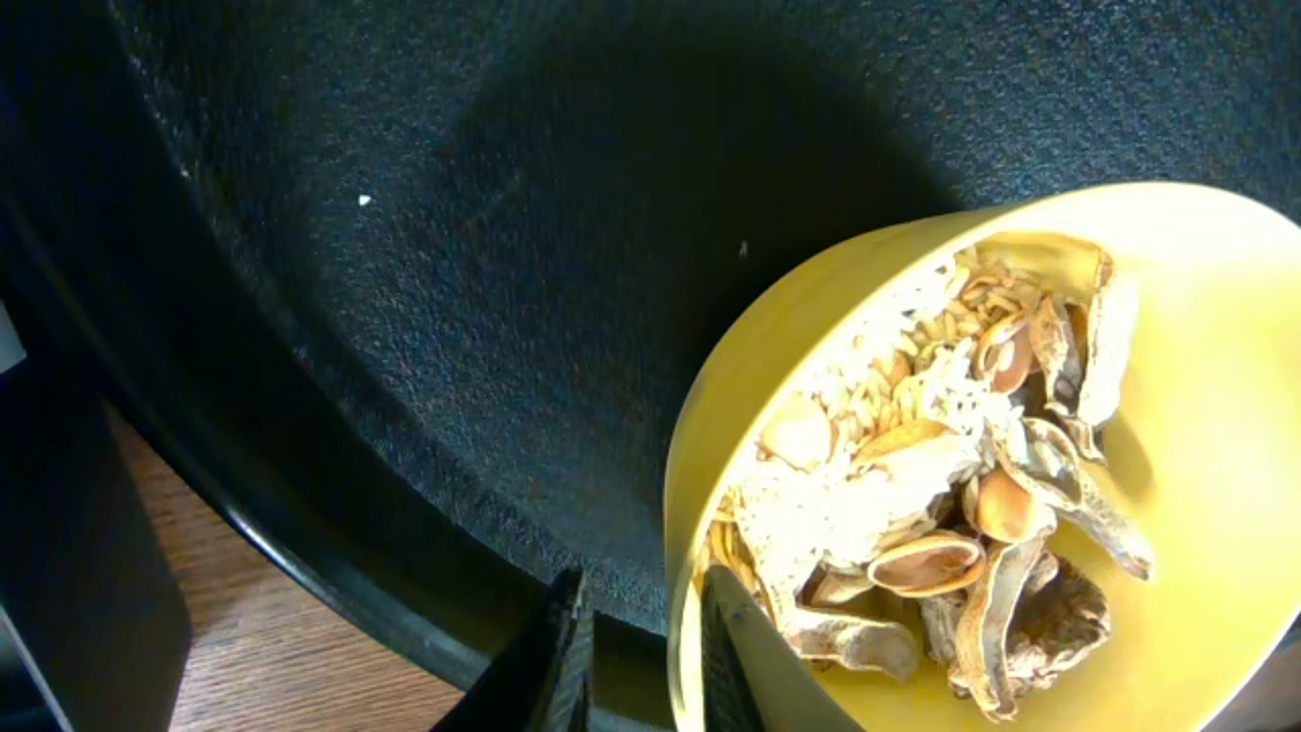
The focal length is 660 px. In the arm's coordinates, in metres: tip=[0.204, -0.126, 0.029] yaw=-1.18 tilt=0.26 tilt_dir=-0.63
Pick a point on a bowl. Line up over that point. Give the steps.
Bowl: pixel (1204, 434)
Going straight down, the gripper lands at: (601, 470)
Gap right in the image ~ 0.104 m
Gap up in the image ~ 0.014 m
Image right, in the arm's axes = (cos(yaw), sin(yaw)) = (cos(-1.18), sin(-1.18)) = (0.381, -0.925)
Image up, in the arm's axes = (-sin(yaw), cos(yaw)) = (0.925, 0.381)
Move = gap right * image right + gap up * image up = 0.104 * (0.381, -0.925) + 0.014 * (0.925, 0.381) = (0.053, -0.091) m
Target = tip + move = (0.204, -0.126) + (0.053, -0.091) = (0.257, -0.217) m
Length of the move = sqrt(0.053**2 + (-0.091)**2) = 0.105 m
Already lined up (within 0.02 m)? 0.105 >= 0.02, so no
